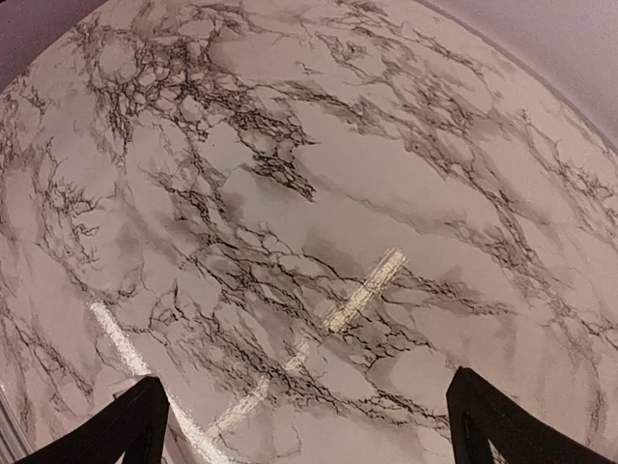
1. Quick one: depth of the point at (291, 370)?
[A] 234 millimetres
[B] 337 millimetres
[A]
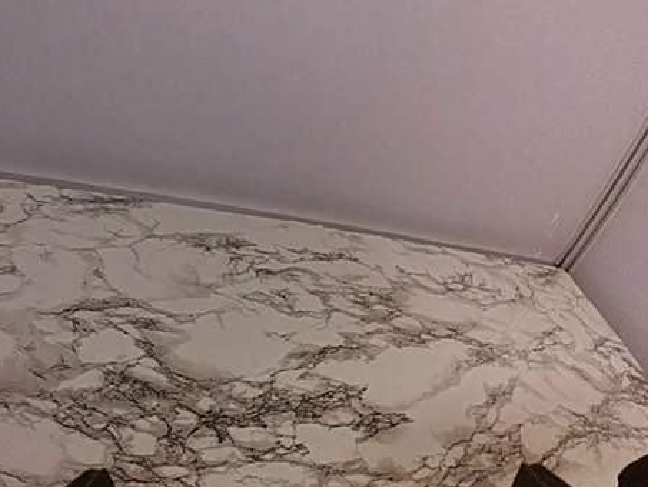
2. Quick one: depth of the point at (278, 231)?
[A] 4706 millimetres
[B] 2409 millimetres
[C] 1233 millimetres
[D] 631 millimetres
[D]
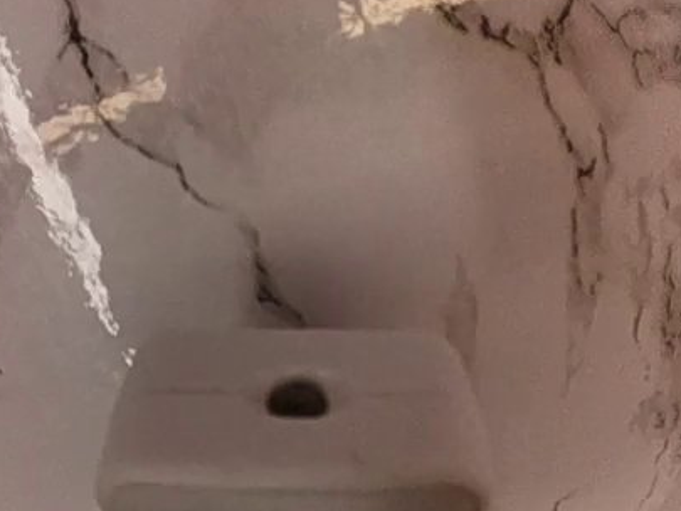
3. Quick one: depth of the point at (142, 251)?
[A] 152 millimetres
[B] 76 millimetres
[B]
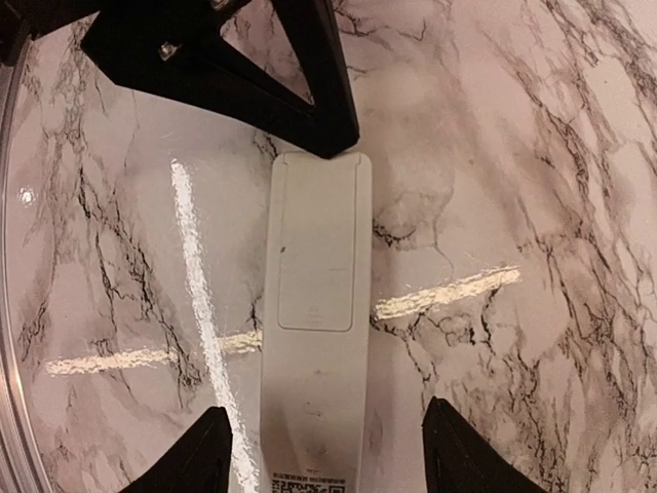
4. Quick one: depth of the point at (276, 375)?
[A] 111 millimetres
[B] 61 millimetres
[A]
